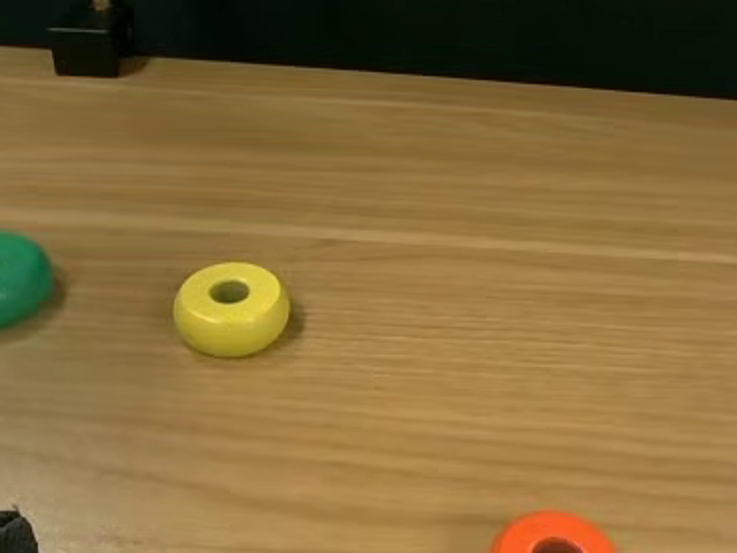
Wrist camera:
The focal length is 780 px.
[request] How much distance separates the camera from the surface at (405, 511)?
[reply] 27.4cm
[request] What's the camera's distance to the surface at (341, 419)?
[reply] 30.9cm
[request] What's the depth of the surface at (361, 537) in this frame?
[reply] 26.5cm
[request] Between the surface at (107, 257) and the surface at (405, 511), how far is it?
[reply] 20.7cm
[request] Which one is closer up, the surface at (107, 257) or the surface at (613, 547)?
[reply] the surface at (613, 547)
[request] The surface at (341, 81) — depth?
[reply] 58.4cm
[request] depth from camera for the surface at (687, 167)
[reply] 49.8cm
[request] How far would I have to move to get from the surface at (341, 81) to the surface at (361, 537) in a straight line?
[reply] 39.6cm
